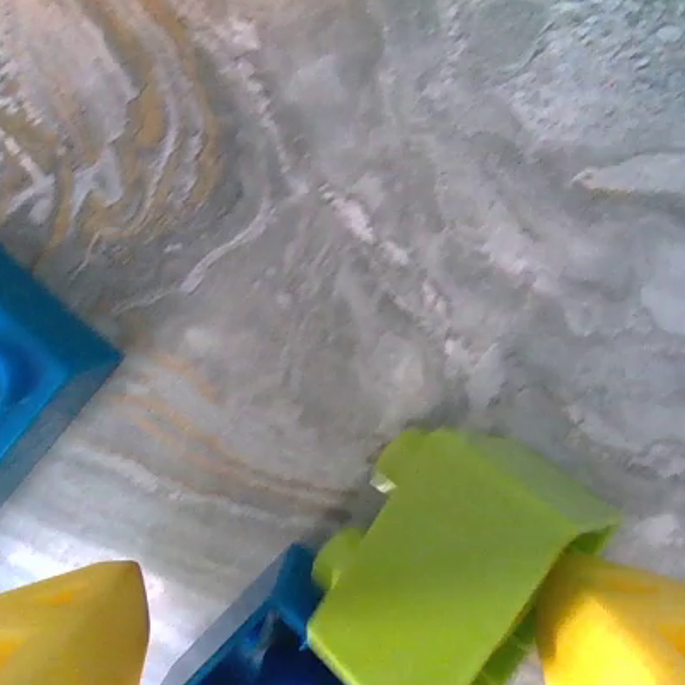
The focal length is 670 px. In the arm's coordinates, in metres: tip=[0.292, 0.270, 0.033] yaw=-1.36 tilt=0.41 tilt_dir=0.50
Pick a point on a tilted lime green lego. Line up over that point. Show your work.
Tilted lime green lego: pixel (460, 567)
Where the gripper would land: (341, 589)
Error right in the image ≈ 0.016 m
Error up in the image ≈ 0.009 m
Image right, in the arm's axes = (cos(yaw), sin(yaw)) = (cos(-1.36), sin(-1.36)) = (0.209, -0.978)
Image up, in the arm's axes = (-sin(yaw), cos(yaw)) = (0.978, 0.209)
Move = error right · image right + error up · image up = 0.016 · (0.209, -0.978) + 0.009 · (0.978, 0.209) = (0.012, -0.014) m
Target = tip + move = (0.292, 0.270) + (0.012, -0.014) = (0.304, 0.256) m
Length of the move = √(0.012² + (-0.014)²) = 0.018 m
Lined up already (within 0.02 m)? 0.018 < 0.02, so yes
